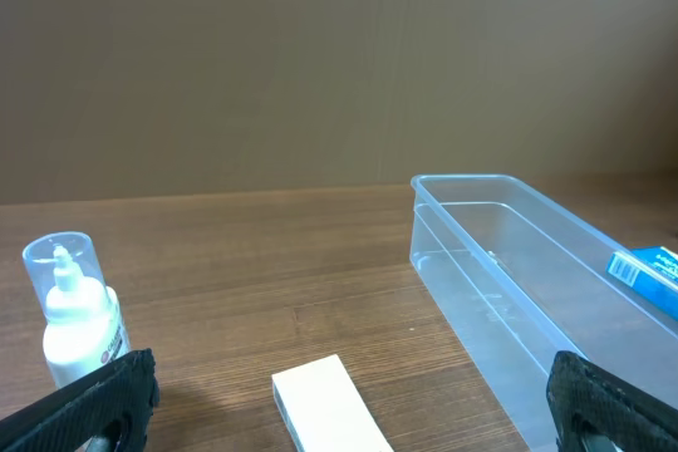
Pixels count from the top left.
To place the container seen at (502, 275) at the white bottle, which direction across the image would it travel, left or right?
=> left
Would advancing the gripper 200mm along its pointing direction carry the fingertips beyond the point level with the white bottle?
=> yes
